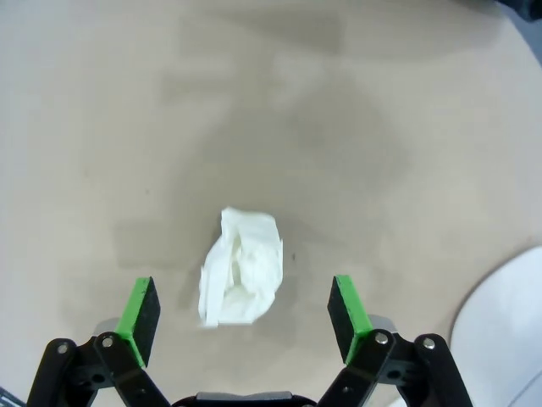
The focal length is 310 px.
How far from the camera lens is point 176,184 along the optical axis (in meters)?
0.15

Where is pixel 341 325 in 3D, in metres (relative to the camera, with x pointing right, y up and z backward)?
(0.028, -0.046, -0.117)

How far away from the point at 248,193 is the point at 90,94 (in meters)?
0.10

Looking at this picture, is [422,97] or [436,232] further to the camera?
[436,232]

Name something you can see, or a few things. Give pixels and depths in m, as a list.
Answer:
- crumpled white wad [241, 267]: 0.153 m
- tan table [398, 127]: 0.148 m

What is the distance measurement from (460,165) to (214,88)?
14.4 cm

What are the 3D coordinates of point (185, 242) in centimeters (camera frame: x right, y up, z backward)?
(-4.8, -1.7, -16.8)

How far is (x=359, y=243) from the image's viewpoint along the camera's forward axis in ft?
0.57

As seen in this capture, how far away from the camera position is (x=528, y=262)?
0.17 meters

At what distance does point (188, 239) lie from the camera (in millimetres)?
167

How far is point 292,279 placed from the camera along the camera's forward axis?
0.18 m

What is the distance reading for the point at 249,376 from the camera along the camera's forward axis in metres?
0.22

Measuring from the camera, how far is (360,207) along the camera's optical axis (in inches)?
6.51

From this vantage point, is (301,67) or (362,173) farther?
(362,173)

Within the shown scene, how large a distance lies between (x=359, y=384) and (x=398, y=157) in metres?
0.12

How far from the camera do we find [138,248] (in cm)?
16.8

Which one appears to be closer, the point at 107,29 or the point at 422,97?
the point at 107,29

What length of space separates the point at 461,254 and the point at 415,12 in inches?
6.17
